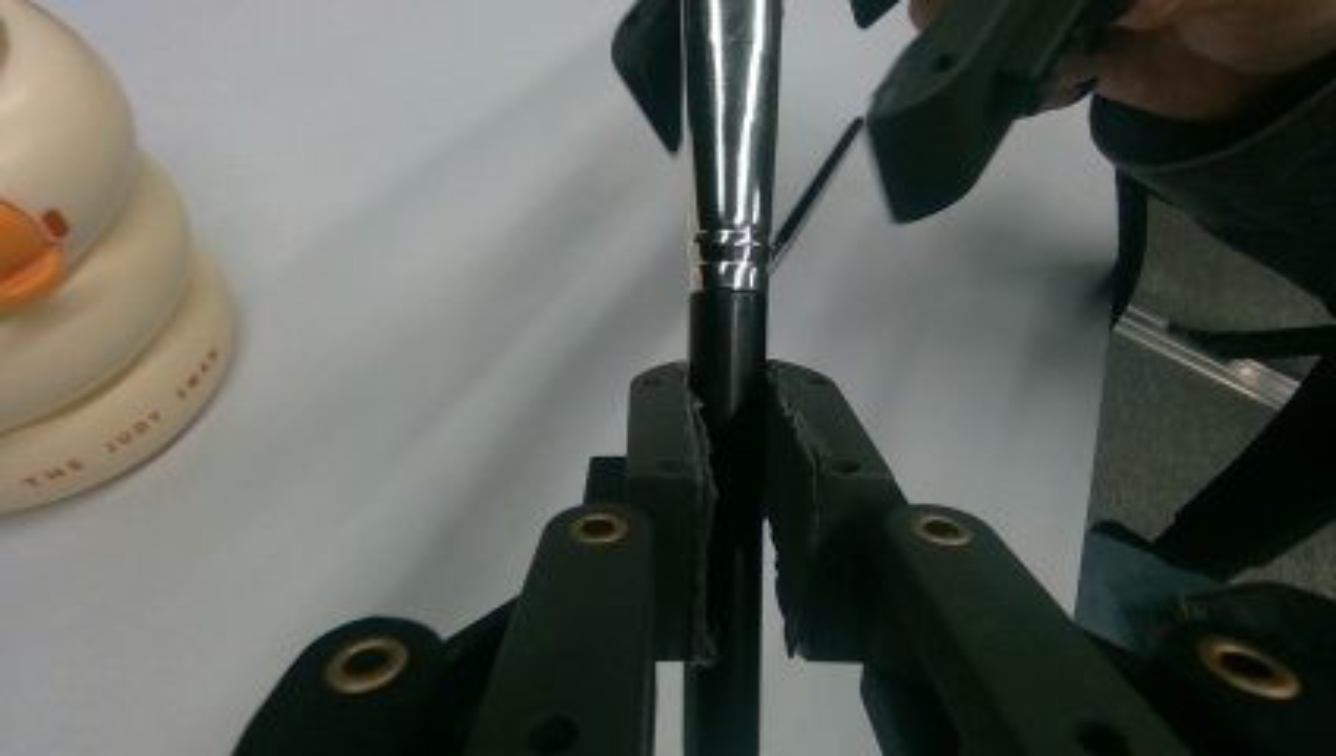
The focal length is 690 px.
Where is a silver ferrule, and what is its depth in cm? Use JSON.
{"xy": [729, 61], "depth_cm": 9.2}
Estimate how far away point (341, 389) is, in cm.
22.1
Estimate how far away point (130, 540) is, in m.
0.184
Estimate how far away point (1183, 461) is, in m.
1.162
